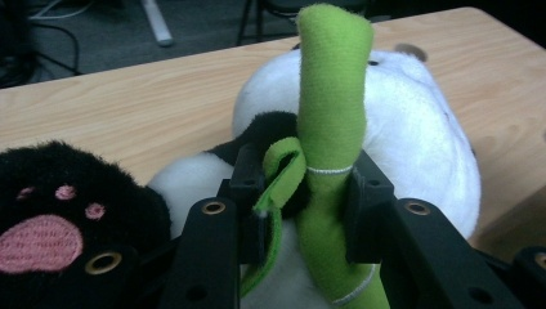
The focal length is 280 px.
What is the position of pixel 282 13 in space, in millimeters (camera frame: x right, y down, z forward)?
(35, -439, 867)

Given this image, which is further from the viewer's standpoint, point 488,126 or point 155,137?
point 488,126

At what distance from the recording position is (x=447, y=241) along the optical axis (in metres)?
0.059

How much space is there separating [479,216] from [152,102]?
0.342 m

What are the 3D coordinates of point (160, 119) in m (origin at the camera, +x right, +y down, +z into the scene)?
(-0.114, -0.036, 0.284)

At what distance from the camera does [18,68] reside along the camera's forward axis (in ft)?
3.615

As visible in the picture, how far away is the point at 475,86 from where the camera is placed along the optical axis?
0.378 meters

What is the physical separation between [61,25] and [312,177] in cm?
175.9

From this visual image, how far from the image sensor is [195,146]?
0.885 feet

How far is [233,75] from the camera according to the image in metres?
0.337

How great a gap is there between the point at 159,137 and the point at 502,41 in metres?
0.559

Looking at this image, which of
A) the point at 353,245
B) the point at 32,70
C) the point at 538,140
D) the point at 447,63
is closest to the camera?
the point at 353,245

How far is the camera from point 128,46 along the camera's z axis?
130.1 centimetres

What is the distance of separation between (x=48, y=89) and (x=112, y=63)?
1091 mm

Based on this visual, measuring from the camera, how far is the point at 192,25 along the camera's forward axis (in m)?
1.463

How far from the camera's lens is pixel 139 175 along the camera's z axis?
244mm

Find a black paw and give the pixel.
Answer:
[58, 218]
